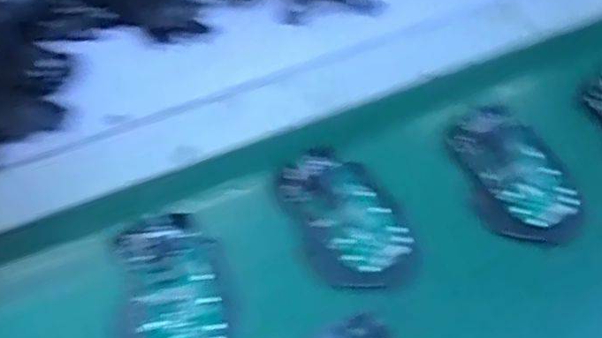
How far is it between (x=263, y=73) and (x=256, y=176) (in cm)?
10.4

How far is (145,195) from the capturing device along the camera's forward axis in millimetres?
480

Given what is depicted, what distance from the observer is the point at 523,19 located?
0.567 meters

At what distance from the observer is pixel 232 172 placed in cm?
48.3

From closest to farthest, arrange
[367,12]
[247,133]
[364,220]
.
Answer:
[364,220]
[247,133]
[367,12]

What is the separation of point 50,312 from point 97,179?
10.3 cm

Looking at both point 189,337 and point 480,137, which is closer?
point 189,337

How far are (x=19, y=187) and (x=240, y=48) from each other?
200 mm

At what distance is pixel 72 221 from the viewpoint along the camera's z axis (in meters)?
0.474

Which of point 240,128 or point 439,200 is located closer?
point 439,200

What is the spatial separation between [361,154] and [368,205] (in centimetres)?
4.3

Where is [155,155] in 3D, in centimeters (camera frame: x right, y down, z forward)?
(-10.7, -0.9, 50.1)

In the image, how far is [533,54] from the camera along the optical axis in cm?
54.4

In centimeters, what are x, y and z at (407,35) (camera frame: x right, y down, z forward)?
(9.2, -11.2, 56.6)

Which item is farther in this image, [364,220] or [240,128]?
[240,128]

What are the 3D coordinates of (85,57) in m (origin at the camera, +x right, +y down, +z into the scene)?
(-0.170, -0.087, 0.547)

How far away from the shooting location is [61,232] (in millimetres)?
468

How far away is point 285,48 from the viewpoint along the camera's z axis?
0.556 metres

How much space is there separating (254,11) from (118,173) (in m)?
0.185

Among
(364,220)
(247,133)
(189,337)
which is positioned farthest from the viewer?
(247,133)

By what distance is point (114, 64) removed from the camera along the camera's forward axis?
1.786ft

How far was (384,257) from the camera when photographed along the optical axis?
435 mm

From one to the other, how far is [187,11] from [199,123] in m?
0.114
